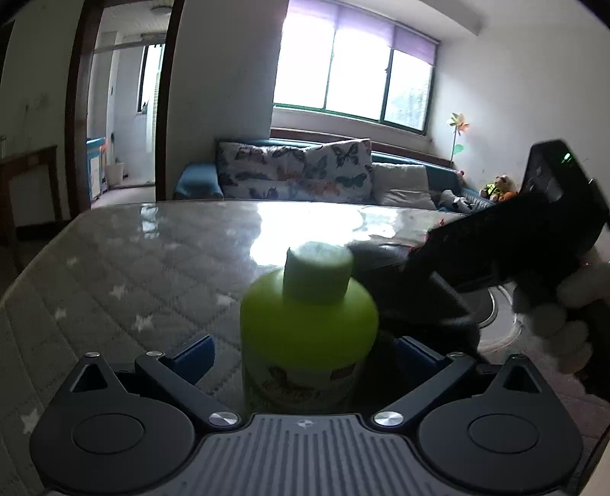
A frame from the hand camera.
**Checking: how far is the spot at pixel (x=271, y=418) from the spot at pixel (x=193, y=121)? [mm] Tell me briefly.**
Straight line: 2052 millimeters.

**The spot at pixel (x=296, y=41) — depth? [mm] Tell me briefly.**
2144 millimeters from the camera.

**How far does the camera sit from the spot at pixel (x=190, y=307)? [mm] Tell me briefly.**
Around 260 millimeters.

